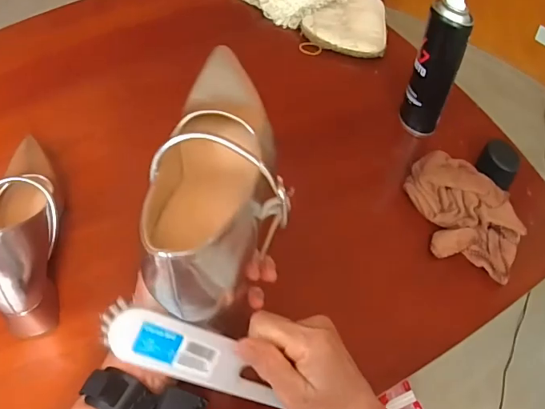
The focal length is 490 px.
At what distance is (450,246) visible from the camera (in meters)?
0.511

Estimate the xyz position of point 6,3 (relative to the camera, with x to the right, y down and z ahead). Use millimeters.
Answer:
(-1299, -1167, 2243)

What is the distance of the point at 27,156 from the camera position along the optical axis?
49.2 centimetres

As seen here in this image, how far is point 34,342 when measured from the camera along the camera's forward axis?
0.391 meters

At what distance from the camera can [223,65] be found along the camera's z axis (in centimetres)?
40.6

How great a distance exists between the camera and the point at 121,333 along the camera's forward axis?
27.6 cm

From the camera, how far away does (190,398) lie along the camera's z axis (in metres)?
0.327

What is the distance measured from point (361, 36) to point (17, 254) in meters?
0.574

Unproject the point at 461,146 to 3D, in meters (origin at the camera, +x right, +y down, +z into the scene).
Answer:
(0.261, -0.086, 0.631)

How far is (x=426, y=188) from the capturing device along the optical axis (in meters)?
0.535

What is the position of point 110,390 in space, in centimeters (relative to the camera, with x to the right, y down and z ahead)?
(-11.3, 13.2, 31.8)

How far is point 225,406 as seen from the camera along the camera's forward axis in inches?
16.99

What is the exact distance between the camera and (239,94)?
39.8cm
